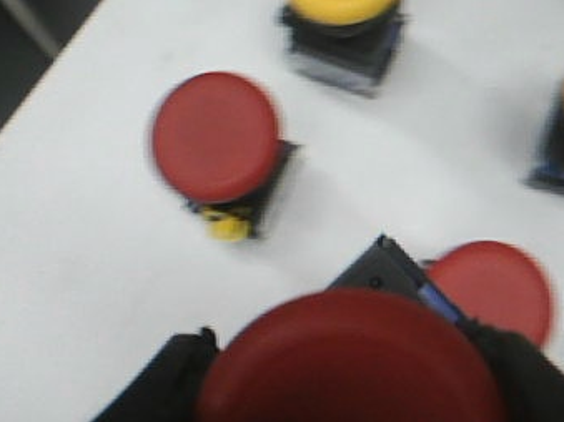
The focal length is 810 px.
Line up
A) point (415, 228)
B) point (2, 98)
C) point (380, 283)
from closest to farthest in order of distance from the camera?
point (380, 283), point (415, 228), point (2, 98)

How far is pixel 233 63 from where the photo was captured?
1.031 feet

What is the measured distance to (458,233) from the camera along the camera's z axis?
0.964 feet

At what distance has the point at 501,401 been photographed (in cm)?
10.1

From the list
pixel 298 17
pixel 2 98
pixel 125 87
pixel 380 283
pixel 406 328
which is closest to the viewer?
pixel 406 328

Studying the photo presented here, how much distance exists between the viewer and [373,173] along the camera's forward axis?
0.988 feet

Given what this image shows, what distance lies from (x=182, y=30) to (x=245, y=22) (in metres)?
0.025

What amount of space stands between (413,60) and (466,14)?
0.028 metres

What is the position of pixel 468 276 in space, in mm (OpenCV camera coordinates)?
(50, 18, 217)

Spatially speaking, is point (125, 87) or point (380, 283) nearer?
point (380, 283)

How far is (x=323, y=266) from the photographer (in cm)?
29.7

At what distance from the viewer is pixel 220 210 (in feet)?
0.874

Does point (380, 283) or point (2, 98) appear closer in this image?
point (380, 283)

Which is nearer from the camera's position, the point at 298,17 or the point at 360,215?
the point at 298,17

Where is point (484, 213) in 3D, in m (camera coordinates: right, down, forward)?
(0.074, 0.001, 0.294)

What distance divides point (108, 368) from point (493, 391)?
0.220 metres

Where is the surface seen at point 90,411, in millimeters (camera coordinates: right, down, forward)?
(-68, 71, 297)

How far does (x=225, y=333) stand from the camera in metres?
0.297

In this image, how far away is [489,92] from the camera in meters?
0.302

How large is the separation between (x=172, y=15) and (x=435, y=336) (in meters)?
0.247

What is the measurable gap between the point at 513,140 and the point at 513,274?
9.5 centimetres

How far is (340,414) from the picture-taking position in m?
0.096
